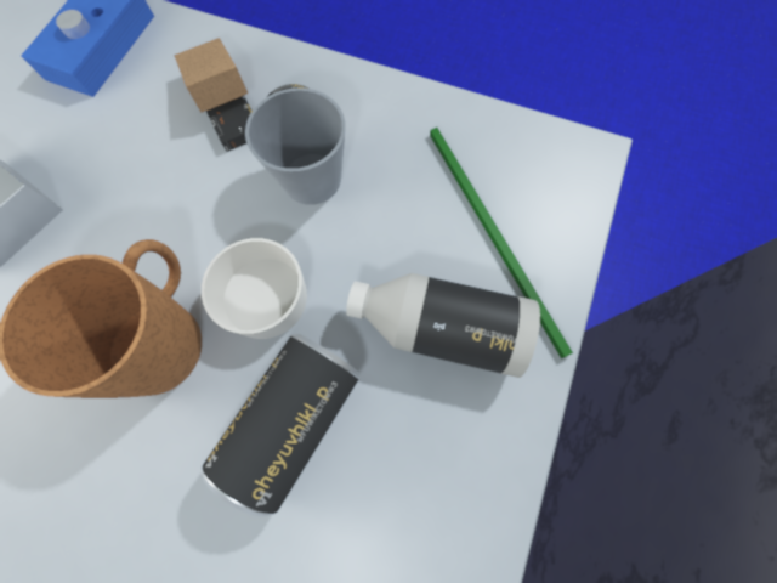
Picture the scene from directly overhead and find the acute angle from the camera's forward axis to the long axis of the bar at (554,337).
23°

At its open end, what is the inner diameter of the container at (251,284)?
3.2 in

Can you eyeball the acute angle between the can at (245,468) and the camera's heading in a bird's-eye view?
33°

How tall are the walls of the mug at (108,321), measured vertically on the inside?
3.9 in

